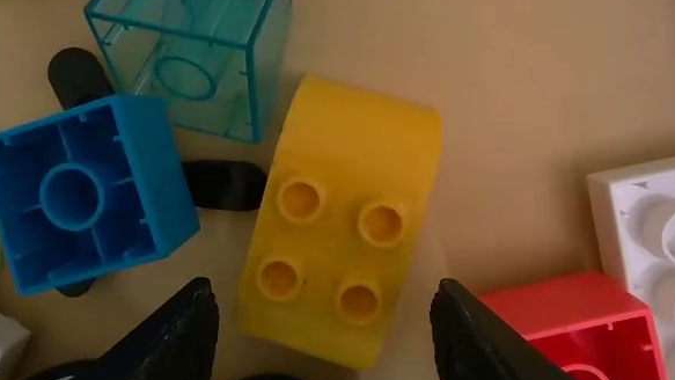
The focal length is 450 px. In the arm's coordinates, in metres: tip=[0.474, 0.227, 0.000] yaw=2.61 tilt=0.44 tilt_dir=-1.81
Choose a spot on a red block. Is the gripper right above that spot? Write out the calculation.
Red block: at (571, 322)
Going straight down, the gripper lands at: (322, 304)
Error right in the image: about 0.049 m
Error up in the image: about -0.001 m
Image right, in the arm's axes = (cos(yaw), sin(yaw)) = (cos(2.61), sin(2.61)) = (-0.862, 0.507)
Image up, in the arm's axes = (-sin(yaw), cos(yaw)) = (-0.507, -0.862)
Move = error right * image right + error up * image up = 0.049 * (-0.862, 0.507) + (-0.001) * (-0.507, -0.862) = (-0.042, 0.026) m
New position = tip + move = (0.474, 0.227) + (-0.042, 0.026) = (0.432, 0.253) m
Length of the move = sqrt((-0.042)^2 + 0.026^2) = 0.049 m
Lined up (within 0.02 m)? 0.049 >= 0.02, so no
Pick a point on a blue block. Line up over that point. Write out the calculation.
Blue block: at (95, 194)
Going straight down, the gripper lands at: (322, 304)
Error right in the image: about -0.046 m
Error up in the image: about 0.024 m
Image right, in the arm's axes = (cos(yaw), sin(yaw)) = (cos(2.61), sin(2.61)) = (-0.862, 0.507)
Image up, in the arm's axes = (-sin(yaw), cos(yaw)) = (-0.507, -0.862)
Move = error right * image right + error up * image up = -0.046 * (-0.862, 0.507) + 0.024 * (-0.507, -0.862) = (0.027, -0.044) m
New position = tip + move = (0.474, 0.227) + (0.027, -0.044) = (0.501, 0.183) m
Length of the move = sqrt(0.027^2 + (-0.044)^2) = 0.052 m
Lined up to begin with (within 0.02 m)? 0.052 >= 0.02, so no
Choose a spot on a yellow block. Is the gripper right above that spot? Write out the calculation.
Yellow block: at (328, 241)
Going straight down, the gripper lands at: (322, 304)
Error right in the image: about 0.002 m
Error up in the image: about 0.015 m
Image right, in the arm's axes = (cos(yaw), sin(yaw)) = (cos(2.61), sin(2.61)) = (-0.862, 0.507)
Image up, in the arm's axes = (-sin(yaw), cos(yaw)) = (-0.507, -0.862)
Move = error right * image right + error up * image up = 0.002 * (-0.862, 0.507) + 0.015 * (-0.507, -0.862) = (-0.009, -0.012) m
New position = tip + move = (0.474, 0.227) + (-0.009, -0.012) = (0.465, 0.215) m
Length of the move = sqrt((-0.009)^2 + (-0.012)^2) = 0.015 m
Lined up (within 0.02 m)? 0.015 < 0.02, so yes
